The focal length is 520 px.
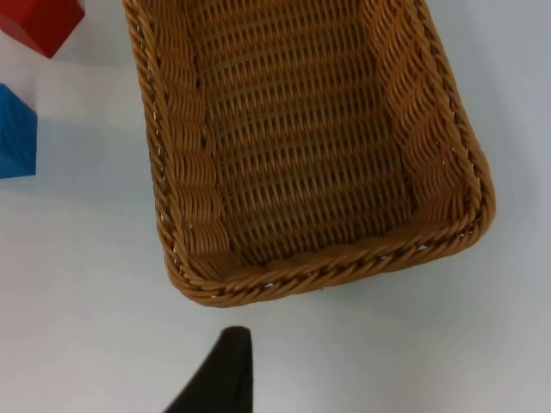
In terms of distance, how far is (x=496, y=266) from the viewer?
351 millimetres

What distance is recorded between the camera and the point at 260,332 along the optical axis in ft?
1.136

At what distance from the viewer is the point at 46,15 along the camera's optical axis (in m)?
0.382

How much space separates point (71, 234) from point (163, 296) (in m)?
0.081

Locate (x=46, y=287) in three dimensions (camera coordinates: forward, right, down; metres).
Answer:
(0.361, -0.155, 0.045)

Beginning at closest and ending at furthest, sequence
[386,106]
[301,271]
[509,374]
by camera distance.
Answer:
[301,271] < [509,374] < [386,106]

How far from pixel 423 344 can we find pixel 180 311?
0.526ft

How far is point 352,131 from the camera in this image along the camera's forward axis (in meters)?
0.370

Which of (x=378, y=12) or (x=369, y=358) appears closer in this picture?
(x=369, y=358)

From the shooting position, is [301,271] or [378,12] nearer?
[301,271]

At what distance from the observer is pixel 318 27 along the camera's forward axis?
392mm

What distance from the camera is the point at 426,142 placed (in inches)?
13.20

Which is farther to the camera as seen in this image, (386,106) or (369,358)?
(386,106)

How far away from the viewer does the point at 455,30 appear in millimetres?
400

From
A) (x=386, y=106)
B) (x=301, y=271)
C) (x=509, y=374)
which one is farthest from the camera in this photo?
(x=386, y=106)

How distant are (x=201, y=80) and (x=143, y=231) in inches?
4.60

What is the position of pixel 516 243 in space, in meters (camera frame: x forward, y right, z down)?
(0.354, 0.162, 0.015)

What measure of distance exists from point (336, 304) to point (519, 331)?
11.7 cm

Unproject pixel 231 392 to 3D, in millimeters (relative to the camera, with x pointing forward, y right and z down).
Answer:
(84, -7, 27)

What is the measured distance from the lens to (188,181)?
0.330 meters

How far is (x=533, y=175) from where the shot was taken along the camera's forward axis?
366mm

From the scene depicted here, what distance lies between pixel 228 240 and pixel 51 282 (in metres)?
0.125

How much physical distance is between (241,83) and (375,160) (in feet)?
0.369
